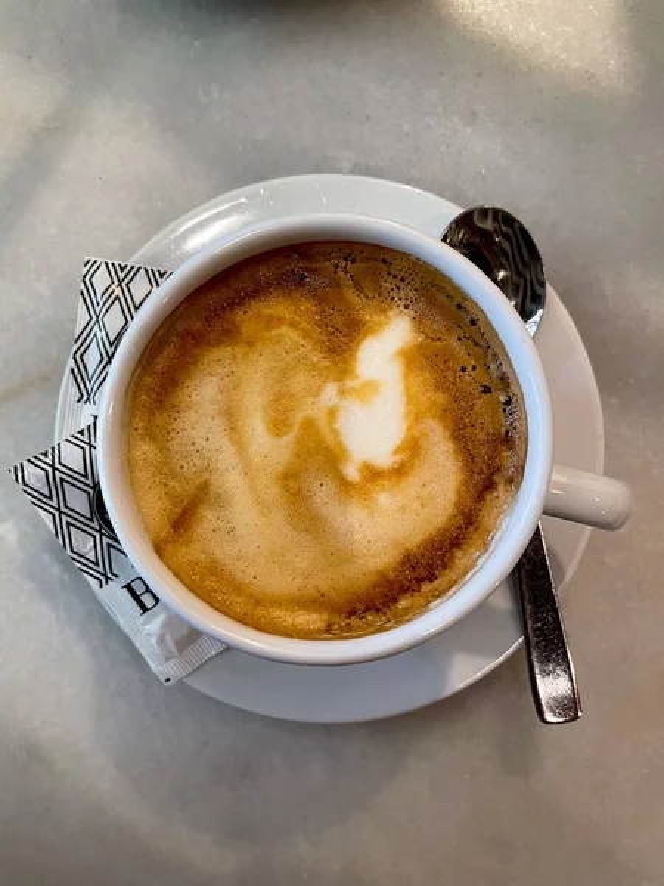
Prompt: How wide is the white saucer located at (x=499, y=610), so I know how far to open the claw? Answer in centimetres.
Response: 14.2cm

Prompt: Quick check: width of the white ceramic cup located at (x=505, y=541)? Answer in centimetres.
Response: 10.2cm

Prompt: gripper aperture needed for the coffee located at (x=323, y=440)? Answer in centimetres.
Response: 9.3cm

Prompt: How far off is the coffee located at (x=323, y=440) from whoever took this picture? Answer in centimetres.
Response: 31.4cm

